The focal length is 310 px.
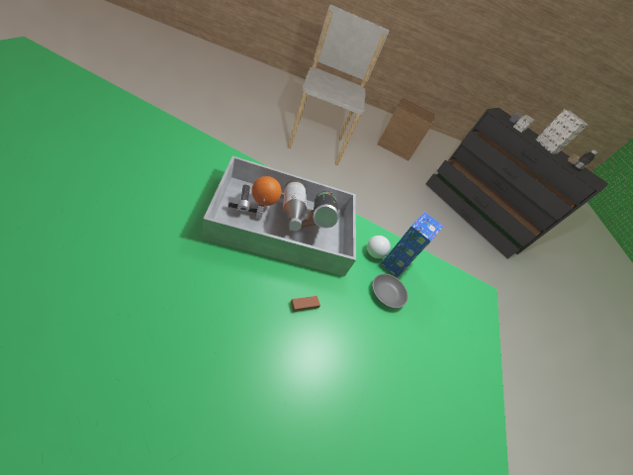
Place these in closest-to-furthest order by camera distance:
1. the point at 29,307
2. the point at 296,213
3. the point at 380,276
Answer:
the point at 29,307, the point at 296,213, the point at 380,276

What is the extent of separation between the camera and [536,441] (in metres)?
1.435

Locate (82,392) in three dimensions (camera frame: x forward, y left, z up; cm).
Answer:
(50.4, 38.1, -25.2)

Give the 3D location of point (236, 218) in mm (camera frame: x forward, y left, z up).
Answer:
(839, 216, 52)

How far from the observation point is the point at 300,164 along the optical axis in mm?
2233

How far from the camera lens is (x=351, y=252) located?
0.807 m

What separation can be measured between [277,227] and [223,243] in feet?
0.529

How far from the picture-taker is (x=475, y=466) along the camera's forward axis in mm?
624

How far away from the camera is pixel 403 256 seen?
844 millimetres

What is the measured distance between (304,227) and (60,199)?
1.920 ft

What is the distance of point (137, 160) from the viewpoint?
2.830 feet

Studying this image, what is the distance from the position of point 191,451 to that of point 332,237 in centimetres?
58.8

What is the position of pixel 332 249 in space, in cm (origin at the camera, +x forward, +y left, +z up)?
(87.6, -4.6, -3.5)

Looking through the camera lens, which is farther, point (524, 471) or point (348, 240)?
point (524, 471)

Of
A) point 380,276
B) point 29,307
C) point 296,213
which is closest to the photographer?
point 29,307

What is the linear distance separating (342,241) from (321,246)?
0.074m

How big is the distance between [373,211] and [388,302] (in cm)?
140.1

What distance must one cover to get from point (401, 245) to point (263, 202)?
387 millimetres

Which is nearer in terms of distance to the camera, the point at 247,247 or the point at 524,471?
the point at 247,247

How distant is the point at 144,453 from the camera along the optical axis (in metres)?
0.481

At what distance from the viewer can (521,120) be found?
2106mm

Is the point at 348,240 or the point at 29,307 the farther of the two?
the point at 348,240

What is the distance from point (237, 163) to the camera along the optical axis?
0.897m
